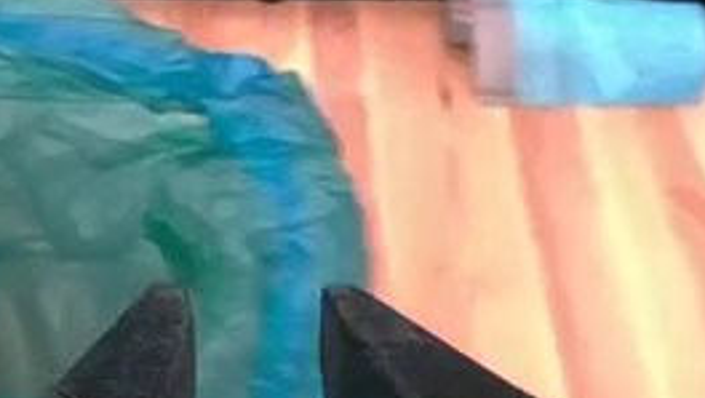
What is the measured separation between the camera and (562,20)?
1.927 feet

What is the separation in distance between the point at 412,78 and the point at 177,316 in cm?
50.9

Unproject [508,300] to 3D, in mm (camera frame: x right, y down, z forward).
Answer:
(83, 56, 506)

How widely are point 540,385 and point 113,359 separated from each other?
16.71 inches

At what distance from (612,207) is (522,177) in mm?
54

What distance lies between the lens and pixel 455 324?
1.616 ft

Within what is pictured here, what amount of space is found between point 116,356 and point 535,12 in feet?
1.79

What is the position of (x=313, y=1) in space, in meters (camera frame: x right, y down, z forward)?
(-0.029, -0.142, 0.622)

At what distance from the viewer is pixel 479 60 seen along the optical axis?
58.3 centimetres

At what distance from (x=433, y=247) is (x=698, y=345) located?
0.479 feet

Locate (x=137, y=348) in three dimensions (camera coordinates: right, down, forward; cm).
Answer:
(-2.1, 1.5, 8.2)

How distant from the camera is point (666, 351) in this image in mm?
500

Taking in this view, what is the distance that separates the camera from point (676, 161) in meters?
0.57

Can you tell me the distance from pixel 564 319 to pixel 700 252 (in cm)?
9.7

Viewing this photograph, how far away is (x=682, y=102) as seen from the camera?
60.3cm

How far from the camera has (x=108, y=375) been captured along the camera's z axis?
7.6 centimetres

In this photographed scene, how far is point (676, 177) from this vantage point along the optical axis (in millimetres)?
568

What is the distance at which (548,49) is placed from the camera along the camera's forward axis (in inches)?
22.93
